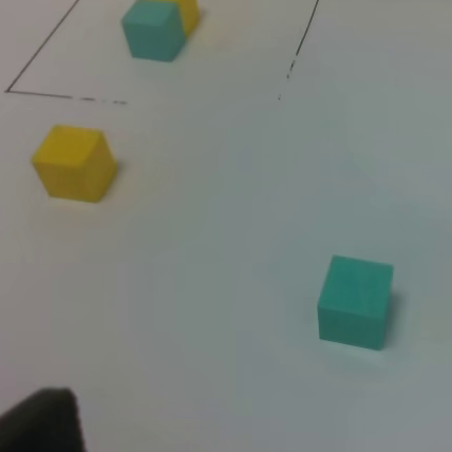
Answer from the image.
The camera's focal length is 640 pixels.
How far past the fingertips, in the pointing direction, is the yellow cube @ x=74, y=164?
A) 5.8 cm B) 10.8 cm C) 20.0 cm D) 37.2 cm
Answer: D
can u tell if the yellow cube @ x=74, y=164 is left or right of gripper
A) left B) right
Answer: A
